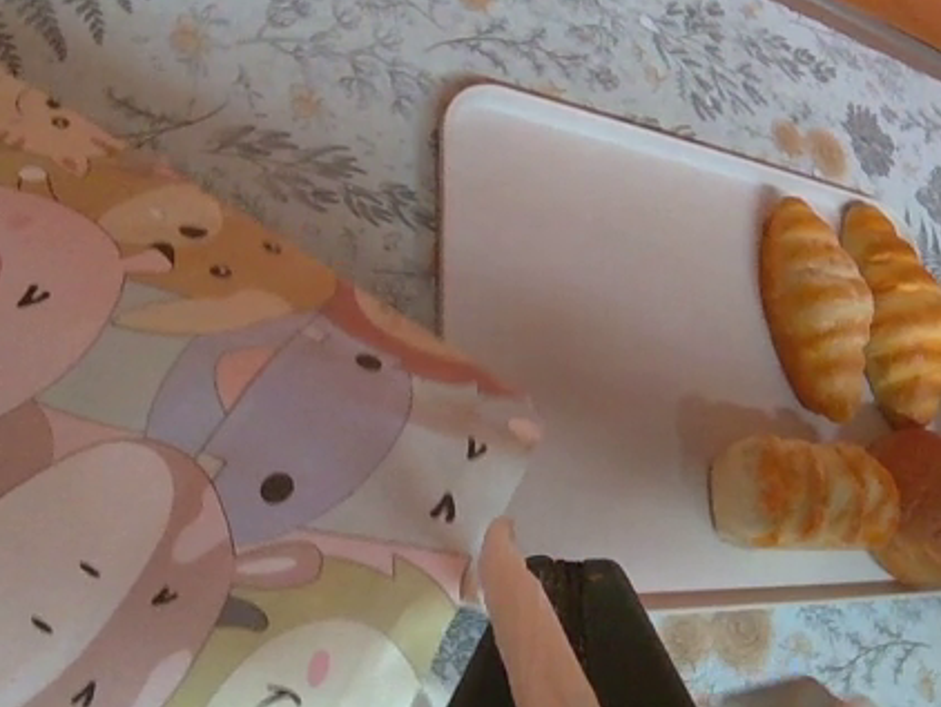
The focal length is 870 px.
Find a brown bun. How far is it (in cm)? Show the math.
Pixel: (933, 507)
Edge pixels: (926, 432), (933, 590)
Span in pixels = √((933 - 926)² + (590 - 432)²) = 158 px
Actual span ≈ 9.3 cm
Depth = focal length × actual span / span in pixels = 870 × 9.3 / 158 = 51.2 cm
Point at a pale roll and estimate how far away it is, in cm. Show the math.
Pixel: (801, 496)
Edge pixels: (803, 440), (803, 547)
Span in pixels = 547 - 440 = 107 px
Actual span ≈ 5.5 cm
Depth = focal length × actual span / span in pixels = 870 × 5.5 / 107 = 44.7 cm
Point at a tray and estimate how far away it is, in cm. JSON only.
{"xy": [594, 324], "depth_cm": 46.5}
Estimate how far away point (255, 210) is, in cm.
38.4
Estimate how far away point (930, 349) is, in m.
0.553
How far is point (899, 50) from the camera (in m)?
0.742
